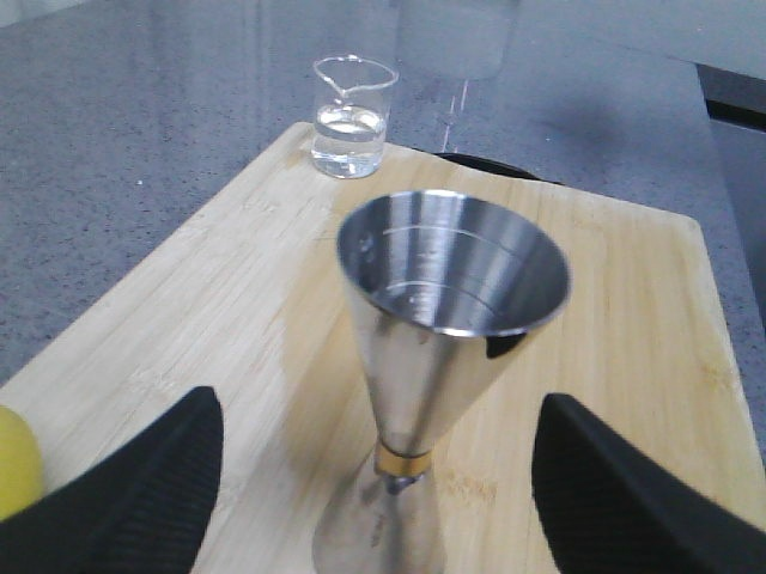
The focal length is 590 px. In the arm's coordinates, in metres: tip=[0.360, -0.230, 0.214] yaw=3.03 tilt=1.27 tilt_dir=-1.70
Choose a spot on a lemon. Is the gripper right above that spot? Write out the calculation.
Lemon: at (19, 451)
Where the gripper would land: (381, 430)
Offset right in the image ≈ -0.088 m
Offset up in the image ≈ 0.018 m (measured in the arm's xy plane; from this camera angle, the point appears below the landing spot)
Image right, in the arm's axes = (cos(yaw), sin(yaw)) = (cos(3.03), sin(3.03)) = (-0.994, 0.111)
Image up, in the arm's axes = (-sin(yaw), cos(yaw)) = (-0.111, -0.994)
Move = offset right × image right + offset up × image up = -0.088 × (-0.994, 0.111) + 0.018 × (-0.111, -0.994) = (0.085, -0.028) m
Goal = tip + move = (0.360, -0.230) + (0.085, -0.028) = (0.445, -0.258) m
Length of the move = √(0.085² + (-0.028)²) = 0.089 m
Lined up (within 0.02 m)? 0.089 ≥ 0.02, so no
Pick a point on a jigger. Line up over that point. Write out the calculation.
Jigger: at (453, 278)
Where the gripper would land: (381, 430)
Offset right in the image ≈ 0.017 m
Offset up in the image ≈ 0.037 m
Image right, in the arm's axes = (cos(yaw), sin(yaw)) = (cos(3.03), sin(3.03)) = (-0.994, 0.111)
Image up, in the arm's axes = (-sin(yaw), cos(yaw)) = (-0.111, -0.994)
Move = offset right × image right + offset up × image up = 0.017 × (-0.994, 0.111) + 0.037 × (-0.111, -0.994) = (-0.021, -0.035) m
Goal = tip + move = (0.360, -0.230) + (-0.021, -0.035) = (0.339, -0.265) m
Length of the move = √((-0.021)² + (-0.035)²) = 0.041 m
Lined up to begin with (within 0.02 m)? 0.041 ≥ 0.02, so no
